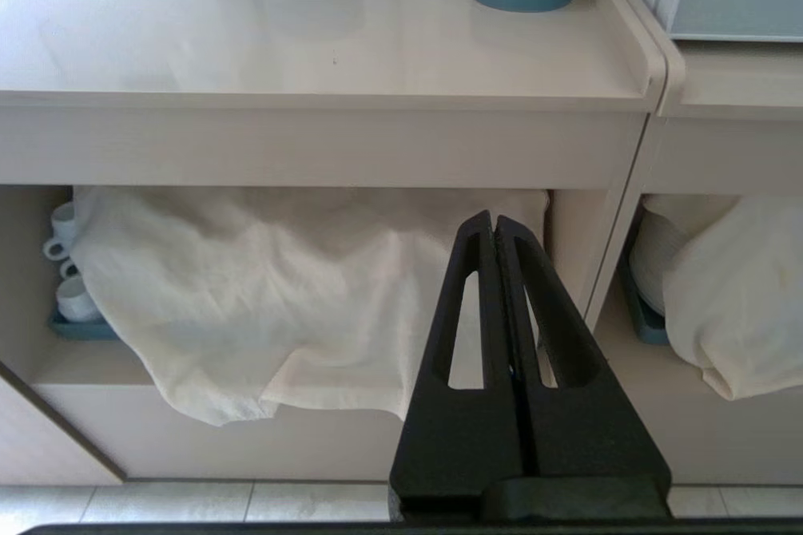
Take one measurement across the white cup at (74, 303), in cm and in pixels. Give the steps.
Real size ≈ 7.3 cm
Opposite edges: (63, 281), (85, 322)
Apparent size = √((85 - 63)² + (322 - 281)²) = 47 px
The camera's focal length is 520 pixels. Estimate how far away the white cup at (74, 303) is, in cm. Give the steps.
Distance = focal length × real size / apparent size = 520 × 7.3 / 47 = 80.8 cm
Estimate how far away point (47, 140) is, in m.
0.47
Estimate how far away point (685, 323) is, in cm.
78.5
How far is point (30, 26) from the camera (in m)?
0.53
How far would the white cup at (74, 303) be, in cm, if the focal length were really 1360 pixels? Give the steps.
Distance = focal length × real size / apparent size = 1360 × 7.3 / 47 = 211.2 cm
